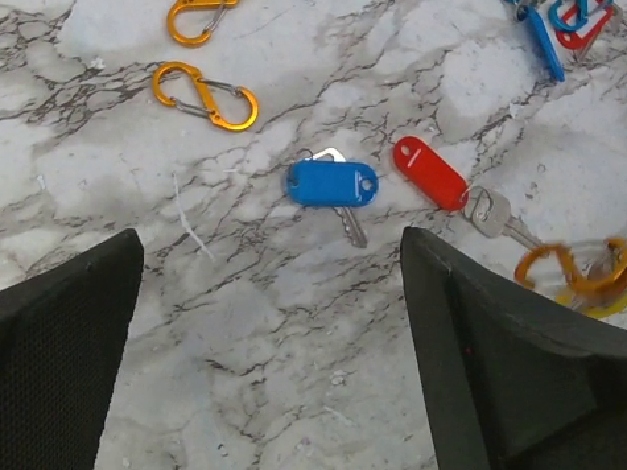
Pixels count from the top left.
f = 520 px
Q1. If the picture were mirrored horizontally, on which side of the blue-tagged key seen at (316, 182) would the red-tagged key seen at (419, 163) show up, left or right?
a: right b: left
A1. b

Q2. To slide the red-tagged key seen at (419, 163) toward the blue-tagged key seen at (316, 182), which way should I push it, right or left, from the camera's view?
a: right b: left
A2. b

